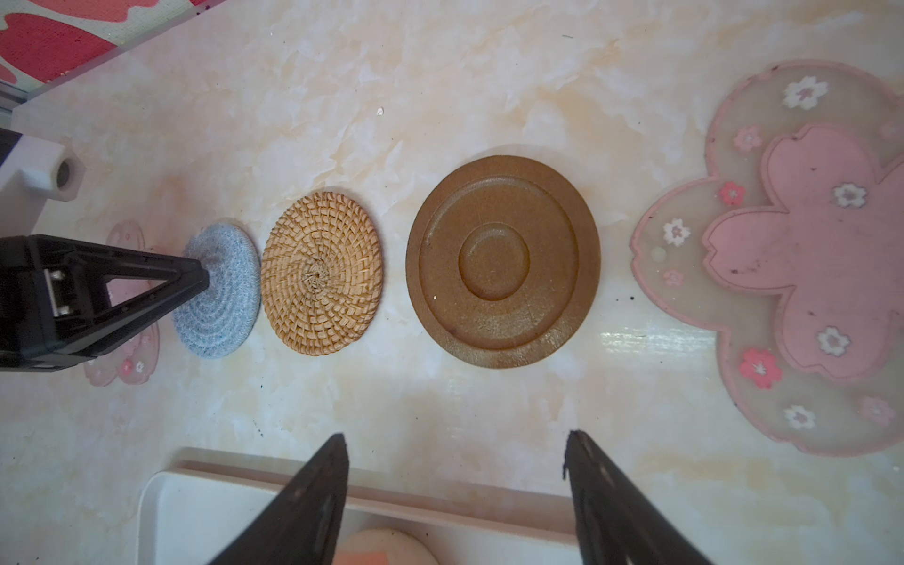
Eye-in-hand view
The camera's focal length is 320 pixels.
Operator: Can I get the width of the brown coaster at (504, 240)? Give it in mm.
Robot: 106 mm
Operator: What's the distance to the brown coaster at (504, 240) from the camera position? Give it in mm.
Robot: 175 mm
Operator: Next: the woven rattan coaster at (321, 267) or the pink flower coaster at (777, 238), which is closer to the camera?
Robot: the pink flower coaster
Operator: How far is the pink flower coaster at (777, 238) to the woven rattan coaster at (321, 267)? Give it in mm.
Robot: 249 mm
